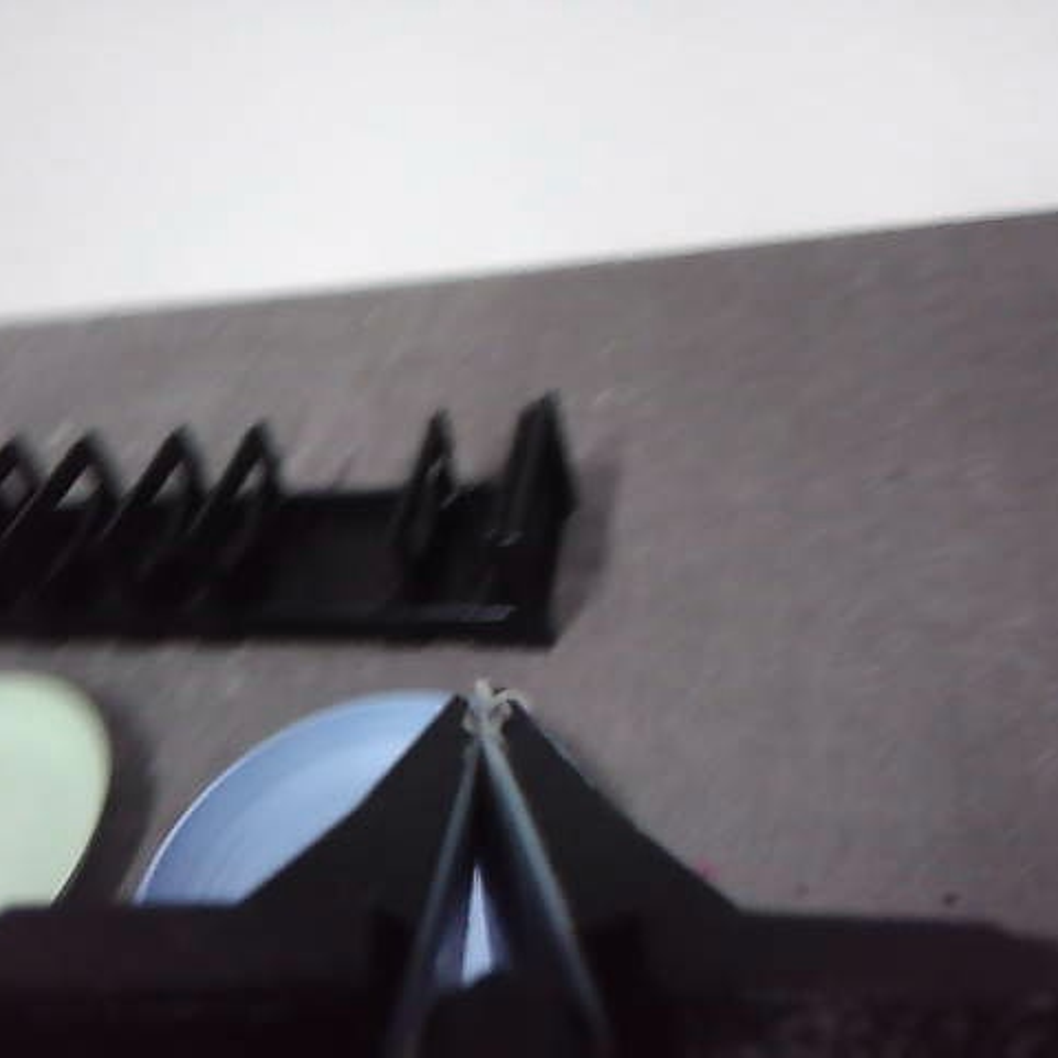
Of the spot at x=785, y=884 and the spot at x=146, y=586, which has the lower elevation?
the spot at x=785, y=884

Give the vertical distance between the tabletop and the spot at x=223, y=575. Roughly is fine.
0.02 metres

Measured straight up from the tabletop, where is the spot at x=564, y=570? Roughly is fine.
0.00 metres

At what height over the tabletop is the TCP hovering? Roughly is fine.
0.27 metres

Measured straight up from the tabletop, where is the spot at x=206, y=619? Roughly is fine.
0.02 metres

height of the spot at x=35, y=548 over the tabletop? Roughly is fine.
0.04 metres

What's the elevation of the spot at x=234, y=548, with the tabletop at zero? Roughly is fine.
0.02 metres

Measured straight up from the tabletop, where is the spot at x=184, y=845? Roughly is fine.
0.02 metres

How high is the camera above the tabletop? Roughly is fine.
0.38 metres

